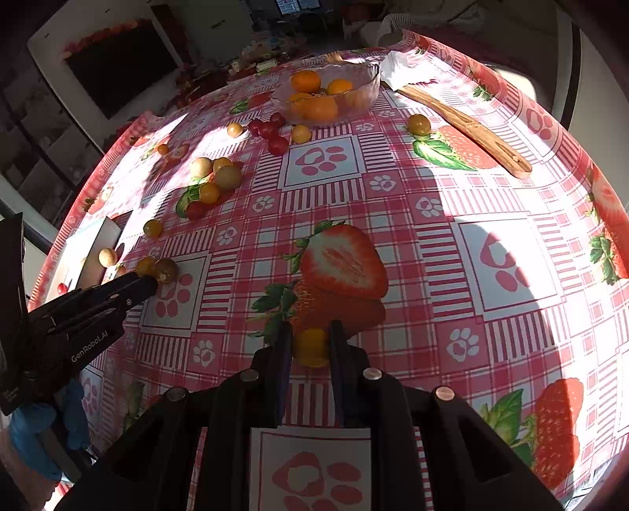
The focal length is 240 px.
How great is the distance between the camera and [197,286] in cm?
17.1

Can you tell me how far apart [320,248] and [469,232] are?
101mm

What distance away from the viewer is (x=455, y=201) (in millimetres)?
144

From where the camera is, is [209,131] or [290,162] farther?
[209,131]

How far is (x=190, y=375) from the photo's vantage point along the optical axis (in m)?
0.14

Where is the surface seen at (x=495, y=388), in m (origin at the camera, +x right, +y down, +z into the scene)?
(0.096, 0.062, 0.085)

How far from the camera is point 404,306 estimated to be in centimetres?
12.3

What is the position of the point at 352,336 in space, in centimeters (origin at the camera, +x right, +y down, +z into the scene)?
(2.3, 3.6, 12.4)

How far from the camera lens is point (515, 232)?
0.12 meters

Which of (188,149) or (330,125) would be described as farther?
(188,149)

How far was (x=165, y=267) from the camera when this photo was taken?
6.69 inches

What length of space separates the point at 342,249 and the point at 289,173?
0.10 m

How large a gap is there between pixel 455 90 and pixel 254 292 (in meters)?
0.35

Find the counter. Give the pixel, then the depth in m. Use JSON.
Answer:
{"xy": [393, 197], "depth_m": 0.160}

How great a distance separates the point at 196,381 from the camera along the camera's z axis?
0.439 feet

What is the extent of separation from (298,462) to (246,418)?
6.9 cm

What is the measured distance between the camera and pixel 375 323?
0.406 ft

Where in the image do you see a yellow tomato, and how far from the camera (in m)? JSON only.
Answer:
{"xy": [311, 347], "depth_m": 0.111}

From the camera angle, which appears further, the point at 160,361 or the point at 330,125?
the point at 330,125
